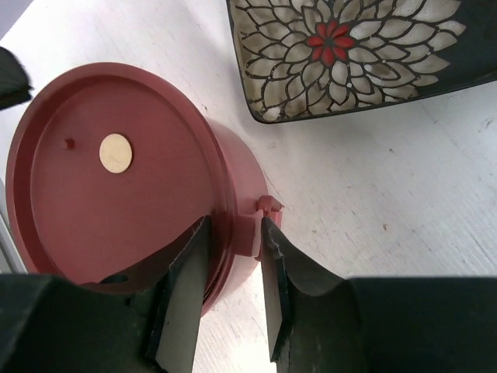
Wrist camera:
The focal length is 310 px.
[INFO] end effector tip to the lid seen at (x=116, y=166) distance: 2.9 inches
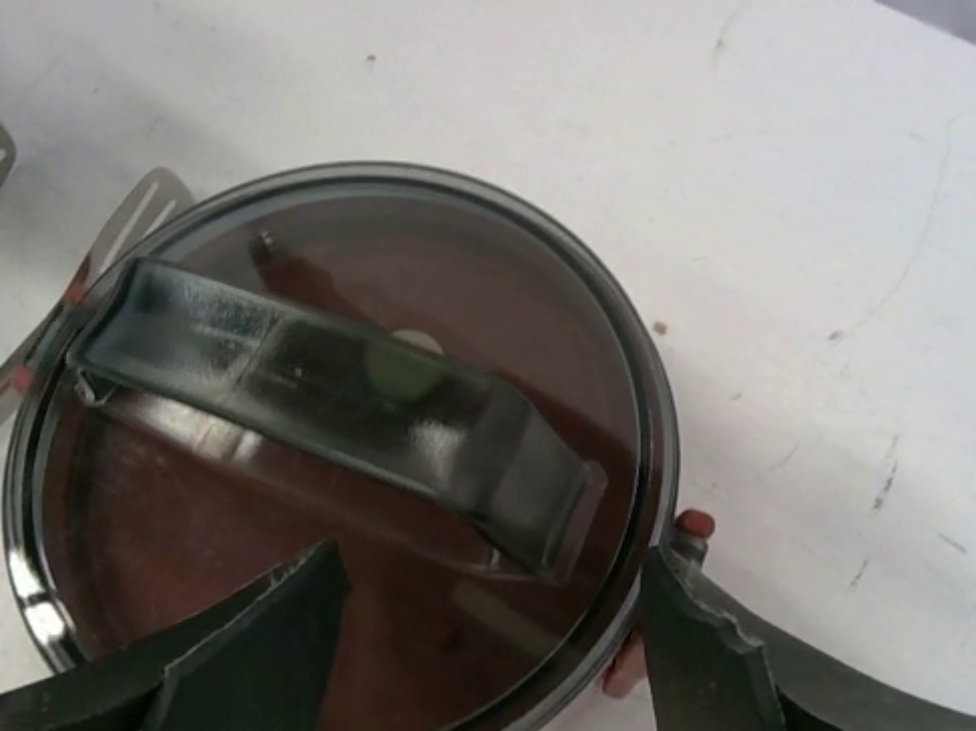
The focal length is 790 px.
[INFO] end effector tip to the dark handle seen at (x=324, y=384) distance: 1.8 inches
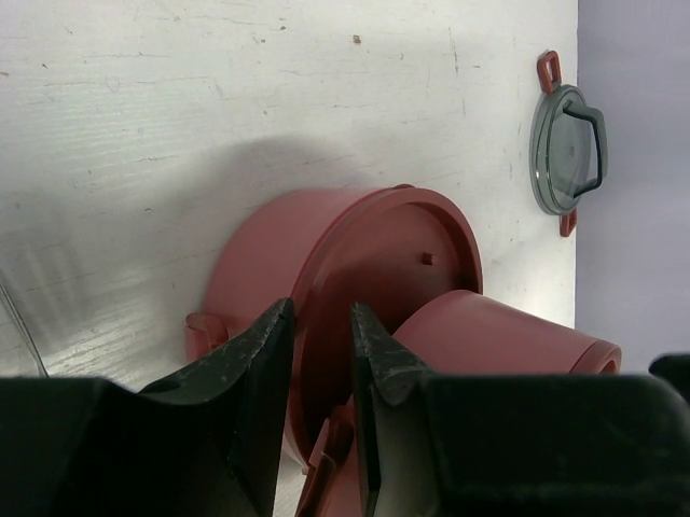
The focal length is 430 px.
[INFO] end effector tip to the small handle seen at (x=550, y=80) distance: 16.6 inches
